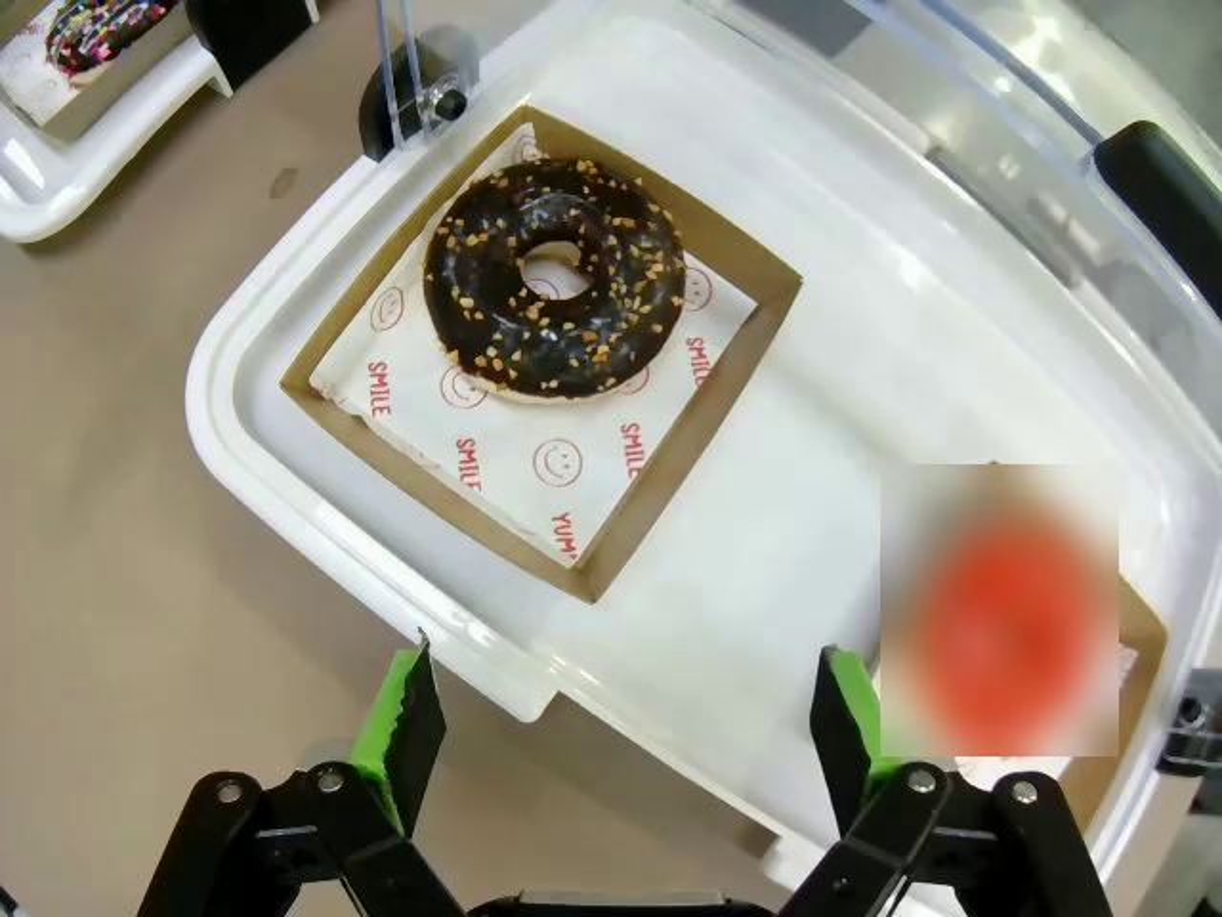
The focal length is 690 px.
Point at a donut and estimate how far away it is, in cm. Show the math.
Position in the image: (520, 342)
Opposite edges: (424, 279), (684, 279)
Size in the image = 684 - 424 = 260 px
Real size ~ 9.0 cm
Distance = focal length * real size / size in the image = 690 * 9.0 / 260 = 23.9 cm
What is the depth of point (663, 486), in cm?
23.4
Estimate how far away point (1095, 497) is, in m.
0.28
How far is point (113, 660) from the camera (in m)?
0.22
